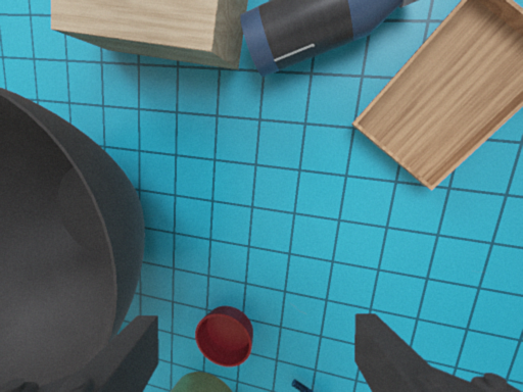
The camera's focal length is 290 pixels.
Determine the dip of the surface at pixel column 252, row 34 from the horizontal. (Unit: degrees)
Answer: 0
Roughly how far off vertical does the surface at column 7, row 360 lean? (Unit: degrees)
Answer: 20
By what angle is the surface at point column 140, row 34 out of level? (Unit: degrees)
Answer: 0
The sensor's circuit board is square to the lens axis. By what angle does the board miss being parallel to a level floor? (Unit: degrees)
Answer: 18
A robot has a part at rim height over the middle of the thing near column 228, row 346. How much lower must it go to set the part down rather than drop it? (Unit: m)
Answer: 0.019
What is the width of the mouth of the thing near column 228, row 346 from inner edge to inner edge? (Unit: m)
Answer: 0.058
